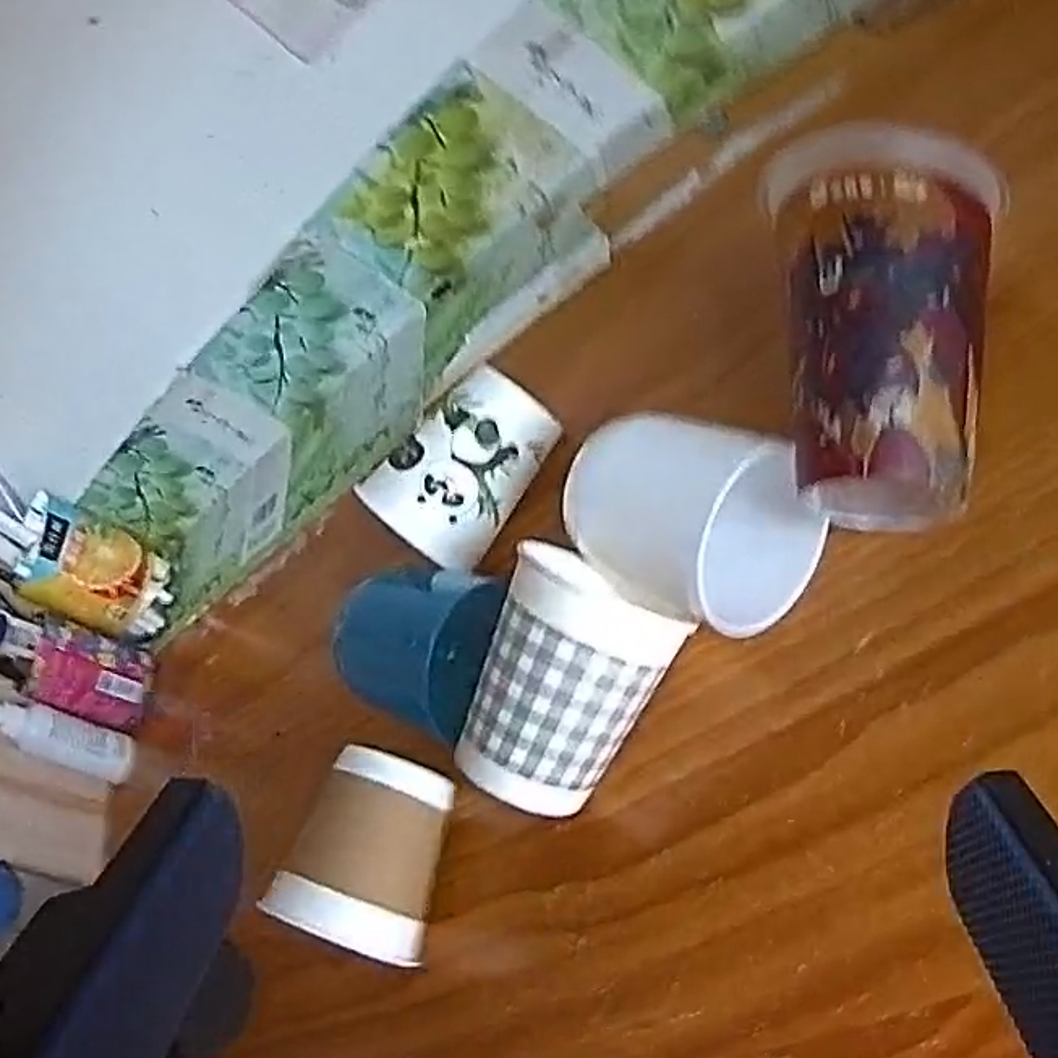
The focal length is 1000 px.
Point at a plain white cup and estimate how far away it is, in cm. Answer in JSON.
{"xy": [686, 512], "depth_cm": 32.3}
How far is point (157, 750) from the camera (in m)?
0.68
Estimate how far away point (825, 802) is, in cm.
30.6
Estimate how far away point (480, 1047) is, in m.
0.36
